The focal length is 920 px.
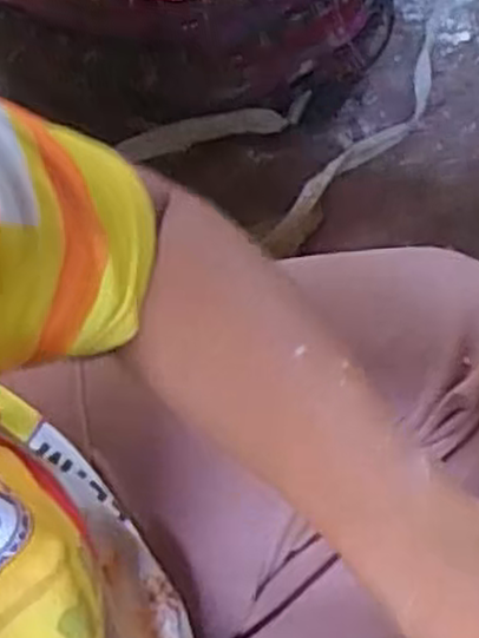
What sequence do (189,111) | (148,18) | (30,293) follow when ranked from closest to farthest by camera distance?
(30,293) < (148,18) < (189,111)

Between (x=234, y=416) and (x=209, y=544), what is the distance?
6.29 inches

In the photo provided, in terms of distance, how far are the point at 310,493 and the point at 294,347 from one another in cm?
5.9

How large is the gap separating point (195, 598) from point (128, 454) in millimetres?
85

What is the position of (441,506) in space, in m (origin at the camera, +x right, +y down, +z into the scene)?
(0.067, 0.061, 0.309)

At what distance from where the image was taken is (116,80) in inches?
27.77

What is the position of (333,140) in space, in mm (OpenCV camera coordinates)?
(79, -150, 764)

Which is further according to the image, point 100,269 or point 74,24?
point 74,24

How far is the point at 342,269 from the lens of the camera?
53.6cm

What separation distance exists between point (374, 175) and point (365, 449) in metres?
0.463

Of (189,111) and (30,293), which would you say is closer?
(30,293)

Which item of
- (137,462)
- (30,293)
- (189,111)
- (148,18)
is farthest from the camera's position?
(189,111)

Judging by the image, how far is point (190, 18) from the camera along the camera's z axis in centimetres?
63.6

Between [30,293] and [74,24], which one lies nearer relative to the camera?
[30,293]

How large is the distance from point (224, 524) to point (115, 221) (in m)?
0.194

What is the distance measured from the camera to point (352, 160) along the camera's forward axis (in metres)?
0.760

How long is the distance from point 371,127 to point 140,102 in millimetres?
200

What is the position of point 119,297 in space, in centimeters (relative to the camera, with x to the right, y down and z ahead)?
(-4.5, -0.9, 35.7)

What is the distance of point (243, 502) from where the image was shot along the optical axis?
1.572ft

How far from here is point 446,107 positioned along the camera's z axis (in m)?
0.790

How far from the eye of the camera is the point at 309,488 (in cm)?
32.5

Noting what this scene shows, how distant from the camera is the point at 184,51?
2.206 ft

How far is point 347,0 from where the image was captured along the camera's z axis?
0.725 meters
